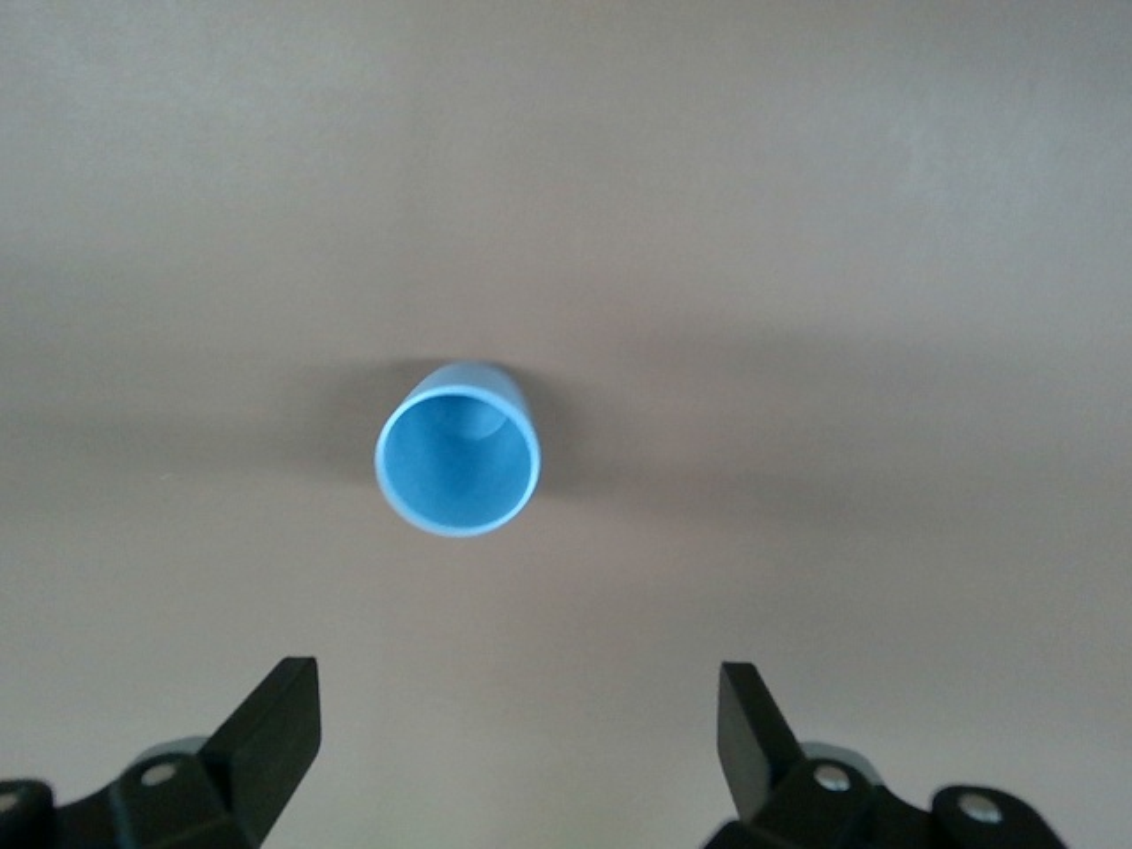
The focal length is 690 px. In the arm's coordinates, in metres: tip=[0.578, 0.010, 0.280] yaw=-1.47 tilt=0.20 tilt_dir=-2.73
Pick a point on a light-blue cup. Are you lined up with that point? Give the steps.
Light-blue cup: at (457, 458)
Where the gripper would land: (521, 437)
Offset right in the picture ≈ -0.040 m
Offset up in the picture ≈ -0.037 m
Picture right, in the arm's axes = (cos(yaw), sin(yaw)) = (cos(-1.47), sin(-1.47)) = (0.101, -0.995)
Picture up, in the arm's axes = (-sin(yaw), cos(yaw)) = (0.995, 0.101)
Move = offset right · picture right + offset up · picture up = -0.040 · (0.101, -0.995) + (-0.037) · (0.995, 0.101) = (-0.041, 0.036) m
New position = tip + move = (0.578, 0.010) + (-0.041, 0.036) = (0.537, 0.046) m
Length of the move = √((-0.041)² + 0.036²) = 0.055 m
Lined up (within 0.02 m)? 0.055 ≥ 0.02, so no
